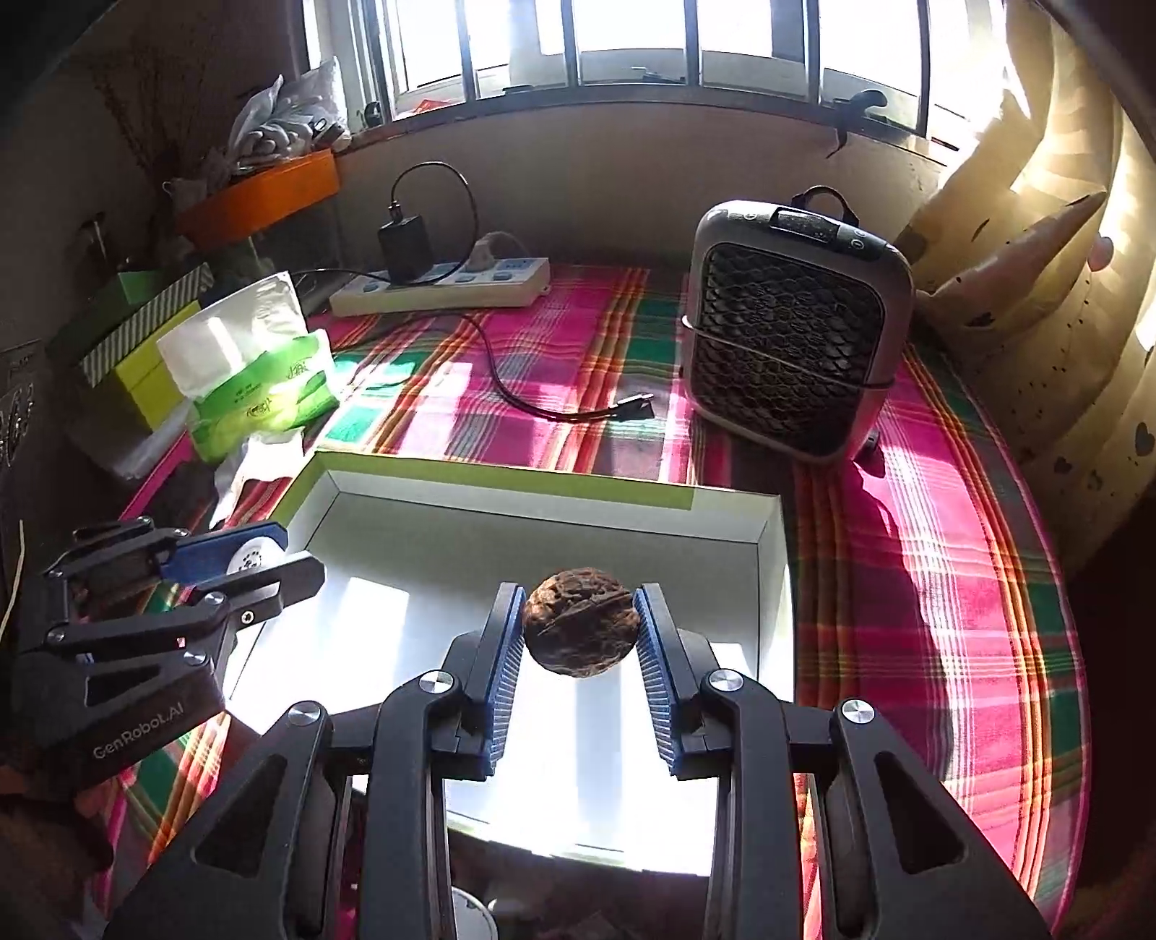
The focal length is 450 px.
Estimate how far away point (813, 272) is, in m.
0.162
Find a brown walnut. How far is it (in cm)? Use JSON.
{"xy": [582, 621], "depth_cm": 10.3}
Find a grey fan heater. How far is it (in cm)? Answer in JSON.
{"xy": [791, 326], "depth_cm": 18.5}
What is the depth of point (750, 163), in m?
0.371
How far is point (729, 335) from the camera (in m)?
0.209
